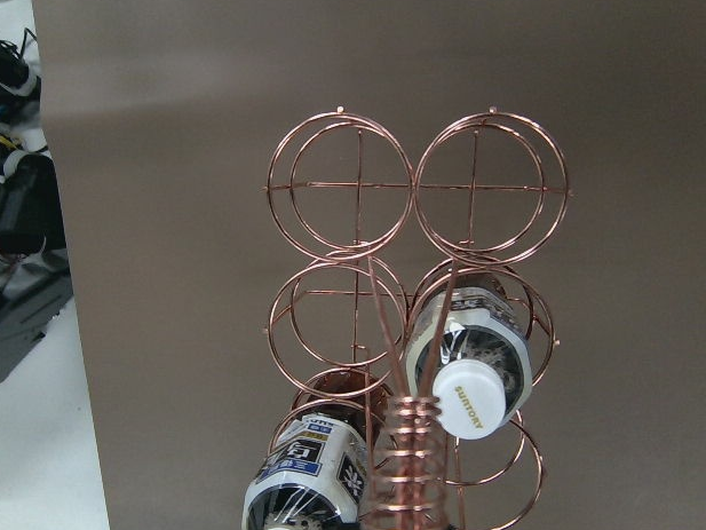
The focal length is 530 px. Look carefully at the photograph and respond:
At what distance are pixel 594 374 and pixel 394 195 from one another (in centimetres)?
28.2

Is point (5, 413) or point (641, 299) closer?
point (641, 299)

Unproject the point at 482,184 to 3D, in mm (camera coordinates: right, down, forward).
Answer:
(131, -81, 538)

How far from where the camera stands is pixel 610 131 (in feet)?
1.695

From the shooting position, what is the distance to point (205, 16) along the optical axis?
542mm

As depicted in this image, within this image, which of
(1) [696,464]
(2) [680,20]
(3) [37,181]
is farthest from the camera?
(3) [37,181]

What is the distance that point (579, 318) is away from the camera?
0.547m

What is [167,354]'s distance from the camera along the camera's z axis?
1.979ft

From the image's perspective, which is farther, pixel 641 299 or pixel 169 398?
pixel 169 398

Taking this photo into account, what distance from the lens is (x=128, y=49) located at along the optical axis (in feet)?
1.822

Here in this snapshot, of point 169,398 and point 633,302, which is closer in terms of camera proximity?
point 633,302

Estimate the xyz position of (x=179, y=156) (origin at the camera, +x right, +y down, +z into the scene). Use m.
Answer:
(-0.184, -0.115, 0.567)

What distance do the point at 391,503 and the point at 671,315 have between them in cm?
43.5

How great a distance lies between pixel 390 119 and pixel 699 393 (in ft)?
1.398

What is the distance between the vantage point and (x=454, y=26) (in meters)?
0.518

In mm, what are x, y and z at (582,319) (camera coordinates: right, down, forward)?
(238, 57, 547)

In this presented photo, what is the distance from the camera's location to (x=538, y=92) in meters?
0.519

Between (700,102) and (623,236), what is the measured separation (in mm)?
143

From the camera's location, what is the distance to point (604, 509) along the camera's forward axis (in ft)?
1.887

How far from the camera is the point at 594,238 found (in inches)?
21.00

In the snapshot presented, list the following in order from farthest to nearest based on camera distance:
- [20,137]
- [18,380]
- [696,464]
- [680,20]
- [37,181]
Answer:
[18,380]
[20,137]
[37,181]
[696,464]
[680,20]

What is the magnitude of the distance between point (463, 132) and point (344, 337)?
0.247 m

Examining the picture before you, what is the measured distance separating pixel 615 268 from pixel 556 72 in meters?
0.202
